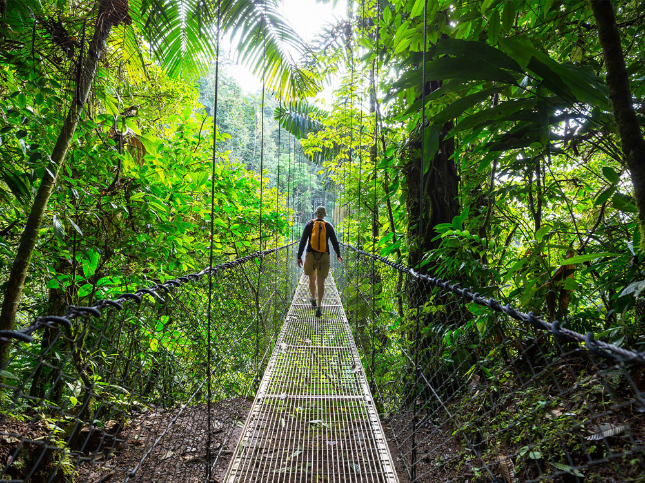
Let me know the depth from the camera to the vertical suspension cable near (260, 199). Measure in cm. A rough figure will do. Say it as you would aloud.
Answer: Three hundred ninety-four centimetres
